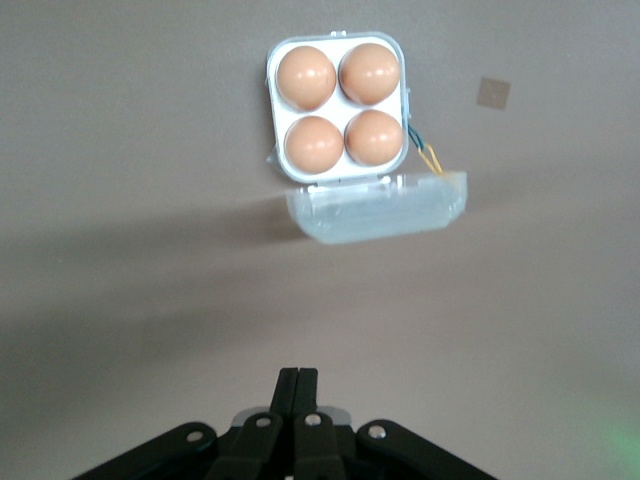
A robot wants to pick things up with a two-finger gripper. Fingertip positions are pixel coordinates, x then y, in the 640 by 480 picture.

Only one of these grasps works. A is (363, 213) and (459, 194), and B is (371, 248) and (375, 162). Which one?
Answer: B

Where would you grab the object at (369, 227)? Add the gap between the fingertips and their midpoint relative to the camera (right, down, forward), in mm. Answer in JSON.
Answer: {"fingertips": [[367, 169], [370, 243]], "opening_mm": 53, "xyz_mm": [33, -26, 274]}

